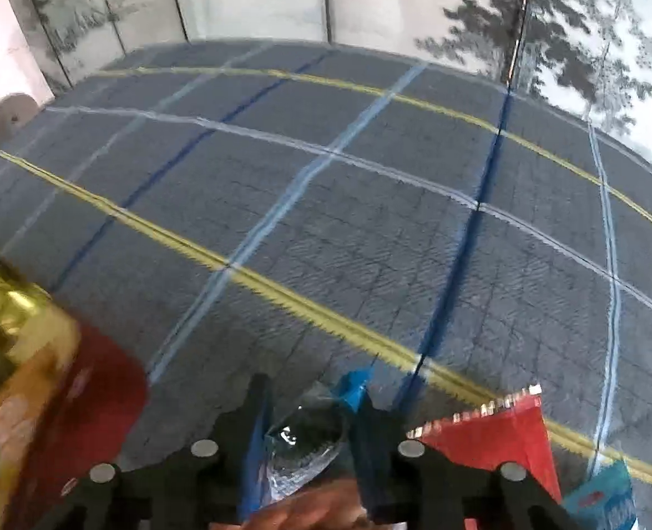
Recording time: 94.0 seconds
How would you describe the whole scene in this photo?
A dark grey checked cloth covers a surface, with pale panels marked by dark blotches behind it. Black gripper jaws at the bottom edge are around a clear, crinkly item with a blue end. Shiny packets sit partly in view at the lower left and lower right.
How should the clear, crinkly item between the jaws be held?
Gently, without crushing it
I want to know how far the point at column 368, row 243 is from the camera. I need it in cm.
about 17.6 cm
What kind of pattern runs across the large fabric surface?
A plaid of crossing stripes
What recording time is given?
94.0 seconds
